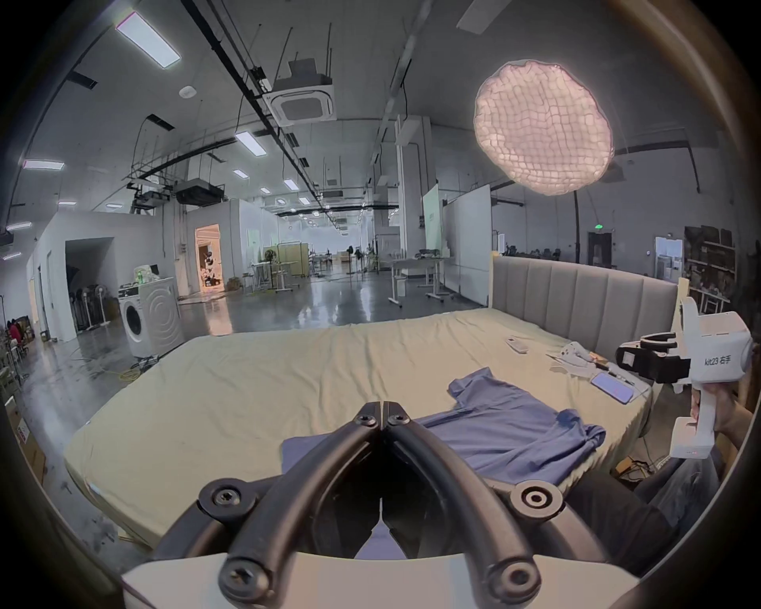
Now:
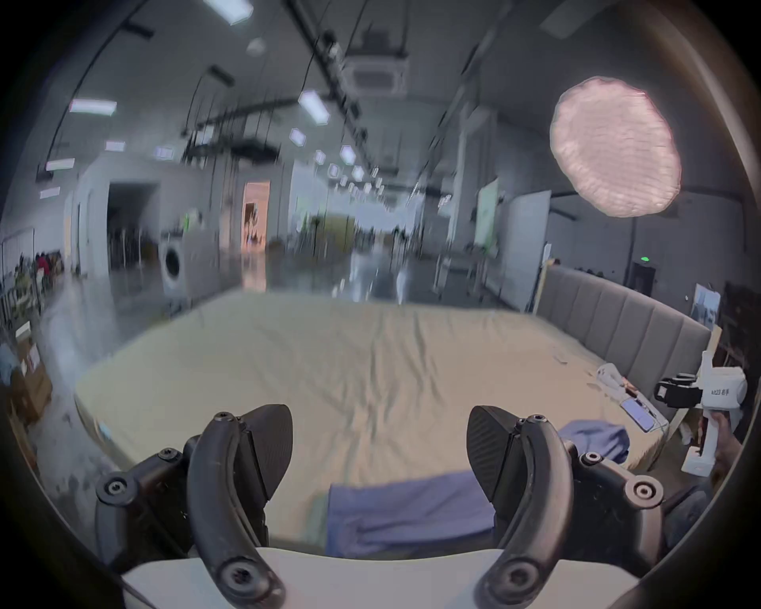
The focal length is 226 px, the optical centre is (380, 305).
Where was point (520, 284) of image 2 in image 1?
[477, 278]
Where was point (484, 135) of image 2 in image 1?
[421, 141]
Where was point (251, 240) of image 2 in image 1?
[209, 282]
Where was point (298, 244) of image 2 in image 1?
[256, 279]
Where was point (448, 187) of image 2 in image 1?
[393, 199]
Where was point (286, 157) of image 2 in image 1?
[232, 195]
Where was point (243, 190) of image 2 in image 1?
[194, 234]
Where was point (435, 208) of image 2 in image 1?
[386, 221]
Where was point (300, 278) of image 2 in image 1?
[263, 313]
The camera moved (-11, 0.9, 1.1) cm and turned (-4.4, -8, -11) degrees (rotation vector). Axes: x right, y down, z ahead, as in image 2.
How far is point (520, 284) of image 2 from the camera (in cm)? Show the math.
Match in image 1: (477, 278)
Lens distortion: too large to triangulate
Depth by eye ≈ 295.9 cm
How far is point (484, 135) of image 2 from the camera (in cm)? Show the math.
Match in image 1: (421, 141)
Lens distortion: too large to triangulate
Depth by eye ≈ 494.9 cm
